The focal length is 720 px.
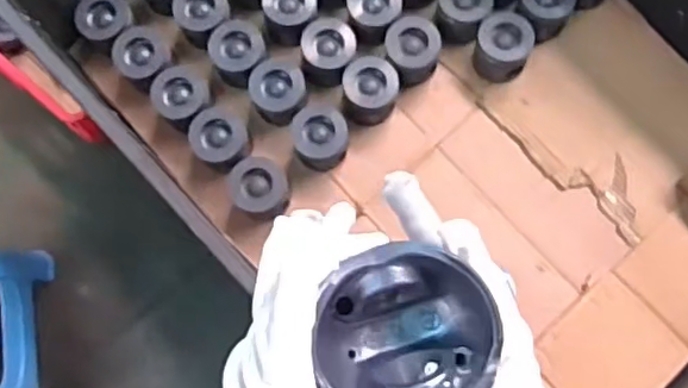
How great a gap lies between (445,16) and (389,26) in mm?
101

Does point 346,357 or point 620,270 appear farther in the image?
point 620,270

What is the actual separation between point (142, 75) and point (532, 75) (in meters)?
0.619

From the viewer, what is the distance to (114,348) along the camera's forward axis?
4.719 ft

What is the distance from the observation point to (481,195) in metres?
1.123

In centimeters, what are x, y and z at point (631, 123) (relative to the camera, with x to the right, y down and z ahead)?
(44.7, -11.0, 112.3)

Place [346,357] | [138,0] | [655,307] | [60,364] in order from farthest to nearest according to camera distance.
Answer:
[60,364]
[138,0]
[655,307]
[346,357]

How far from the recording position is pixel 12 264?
1.347m

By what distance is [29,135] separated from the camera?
1550 millimetres

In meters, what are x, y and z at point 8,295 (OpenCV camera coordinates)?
(-0.602, 0.183, 1.297)

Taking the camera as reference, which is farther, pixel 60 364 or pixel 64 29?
pixel 60 364

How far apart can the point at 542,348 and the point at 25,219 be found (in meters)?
1.078

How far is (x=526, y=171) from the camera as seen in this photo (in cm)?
112.7

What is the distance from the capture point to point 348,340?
361 millimetres

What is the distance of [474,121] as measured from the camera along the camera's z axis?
114.6 centimetres

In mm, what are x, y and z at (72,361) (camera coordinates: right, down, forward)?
(-548, 337, 1455)

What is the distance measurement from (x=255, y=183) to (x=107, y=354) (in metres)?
0.593

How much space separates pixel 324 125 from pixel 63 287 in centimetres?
74.7

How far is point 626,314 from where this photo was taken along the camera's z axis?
1.063 meters

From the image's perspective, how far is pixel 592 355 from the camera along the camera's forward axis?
3.481 ft

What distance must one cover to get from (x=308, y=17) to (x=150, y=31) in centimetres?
26.8

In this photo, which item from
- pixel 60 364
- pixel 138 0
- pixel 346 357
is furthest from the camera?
pixel 60 364

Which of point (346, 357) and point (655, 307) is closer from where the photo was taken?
point (346, 357)
